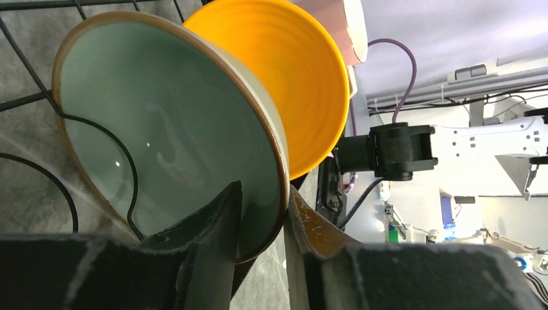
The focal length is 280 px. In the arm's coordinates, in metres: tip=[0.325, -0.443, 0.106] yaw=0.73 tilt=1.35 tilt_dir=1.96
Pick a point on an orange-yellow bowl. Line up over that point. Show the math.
Orange-yellow bowl: pixel (265, 30)
Going straight down, the gripper lands at: (159, 199)
Error right in the picture ≈ -0.001 m
Error up in the picture ≈ 0.101 m
Picture right, in the arm's axes = (cos(yaw), sin(yaw)) = (cos(0.73), sin(0.73)) = (0.745, 0.667)
Picture up, in the arm's axes = (-sin(yaw), cos(yaw)) = (-0.667, 0.745)
Move = error right · picture right + error up · picture up = -0.001 · (0.745, 0.667) + 0.101 · (-0.667, 0.745) = (-0.068, 0.075) m
New position = tip + move = (0.325, -0.443) + (-0.068, 0.075) = (0.257, -0.368) m
Length of the move = √((-0.068)² + 0.075²) = 0.101 m
Lined up already (within 0.02 m)? 0.101 ≥ 0.02, so no
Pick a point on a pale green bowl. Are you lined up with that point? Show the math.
Pale green bowl: pixel (145, 80)
Going straight down, the gripper lands at: (159, 199)
Error right in the picture ≈ -0.055 m
Error up in the picture ≈ 0.048 m
Picture right, in the arm's axes = (cos(yaw), sin(yaw)) = (cos(0.73), sin(0.73)) = (0.745, 0.667)
Picture up, in the arm's axes = (-sin(yaw), cos(yaw)) = (-0.667, 0.745)
Move = error right · picture right + error up · picture up = -0.055 · (0.745, 0.667) + 0.048 · (-0.667, 0.745) = (-0.073, -0.001) m
New position = tip + move = (0.325, -0.443) + (-0.073, -0.001) = (0.252, -0.444) m
Length of the move = √((-0.073)² + (-0.001)²) = 0.073 m
Lined up (within 0.02 m)? 0.073 ≥ 0.02, so no
